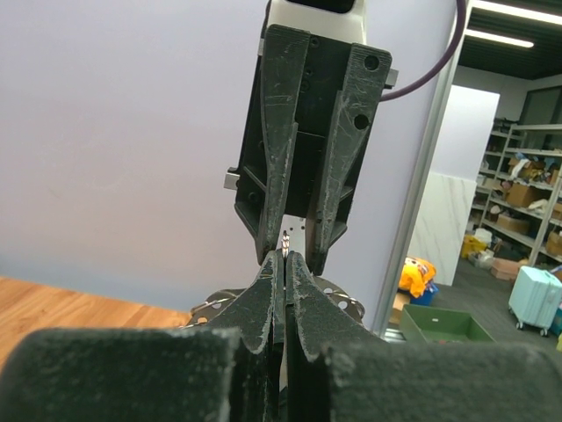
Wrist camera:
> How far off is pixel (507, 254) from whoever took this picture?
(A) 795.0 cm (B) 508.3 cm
B
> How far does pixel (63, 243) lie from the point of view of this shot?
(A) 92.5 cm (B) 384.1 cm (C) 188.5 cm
A
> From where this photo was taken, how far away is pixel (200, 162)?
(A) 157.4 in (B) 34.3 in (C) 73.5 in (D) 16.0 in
B
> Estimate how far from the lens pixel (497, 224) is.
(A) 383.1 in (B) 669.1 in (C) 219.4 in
C
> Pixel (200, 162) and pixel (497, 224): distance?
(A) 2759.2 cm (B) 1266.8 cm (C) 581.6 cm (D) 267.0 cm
C
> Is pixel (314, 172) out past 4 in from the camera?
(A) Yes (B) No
A
